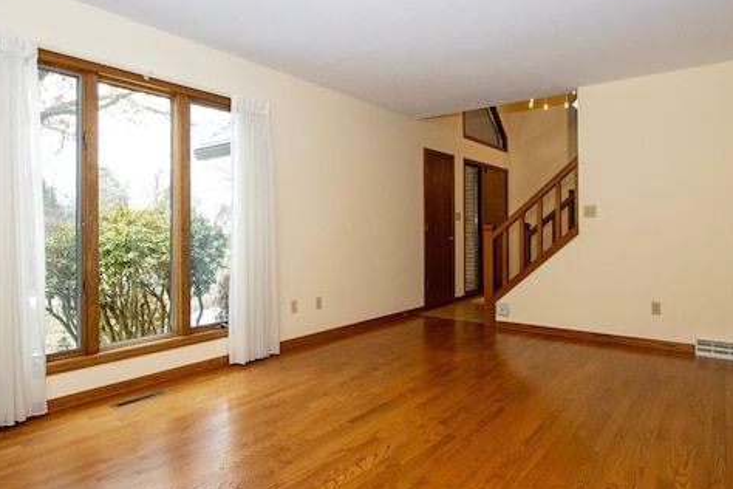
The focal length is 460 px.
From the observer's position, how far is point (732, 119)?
13.1 ft

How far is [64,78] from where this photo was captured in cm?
308

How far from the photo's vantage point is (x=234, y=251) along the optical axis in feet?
12.7

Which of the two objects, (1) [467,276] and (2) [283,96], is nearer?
(2) [283,96]

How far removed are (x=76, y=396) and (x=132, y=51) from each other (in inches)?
93.6

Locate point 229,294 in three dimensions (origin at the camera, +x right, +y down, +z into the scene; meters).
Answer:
(-1.15, 0.42, 3.94)

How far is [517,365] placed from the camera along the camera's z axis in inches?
152

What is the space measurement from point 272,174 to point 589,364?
3230mm

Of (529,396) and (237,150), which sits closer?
(529,396)

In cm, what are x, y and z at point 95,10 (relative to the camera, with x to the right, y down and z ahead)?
(-181, -157, 308)

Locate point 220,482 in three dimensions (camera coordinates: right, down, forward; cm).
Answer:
(-65, 106, 211)

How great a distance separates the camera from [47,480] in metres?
2.16

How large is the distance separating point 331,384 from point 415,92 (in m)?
3.16

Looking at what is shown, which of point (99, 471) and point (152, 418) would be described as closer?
point (99, 471)

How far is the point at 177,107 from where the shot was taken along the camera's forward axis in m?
3.67

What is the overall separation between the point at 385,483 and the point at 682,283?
3716mm

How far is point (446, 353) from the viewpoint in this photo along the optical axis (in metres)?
4.26

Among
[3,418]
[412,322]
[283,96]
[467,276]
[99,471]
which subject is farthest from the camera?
[467,276]

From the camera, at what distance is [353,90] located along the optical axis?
4.93 m

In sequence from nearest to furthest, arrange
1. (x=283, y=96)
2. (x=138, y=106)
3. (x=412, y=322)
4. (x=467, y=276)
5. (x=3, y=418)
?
(x=3, y=418) → (x=138, y=106) → (x=283, y=96) → (x=412, y=322) → (x=467, y=276)

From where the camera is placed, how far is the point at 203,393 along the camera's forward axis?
329 cm

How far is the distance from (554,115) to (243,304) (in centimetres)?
623

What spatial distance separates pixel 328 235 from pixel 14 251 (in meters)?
2.75
